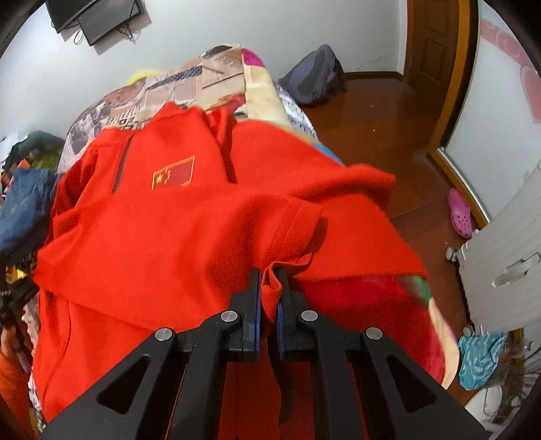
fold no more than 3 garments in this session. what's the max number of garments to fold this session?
you can fold up to 3 garments this session.
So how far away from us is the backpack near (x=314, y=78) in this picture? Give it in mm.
1003
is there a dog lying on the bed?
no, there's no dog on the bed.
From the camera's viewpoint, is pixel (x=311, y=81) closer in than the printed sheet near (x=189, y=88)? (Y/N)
N.
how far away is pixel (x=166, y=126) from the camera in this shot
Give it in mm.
248
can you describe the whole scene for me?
a black gripper is reaching over a bed with a patterned sheet, where a bright red-orange garment is spread out. a dark bag sits at the far edge of the bed, and more cloth is piled up on the left. beyond the bed there's a dark brown floor, white walls and a wooden door frame.
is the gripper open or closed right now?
closed, pinching some fabric
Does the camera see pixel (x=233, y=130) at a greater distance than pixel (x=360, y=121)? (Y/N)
N.
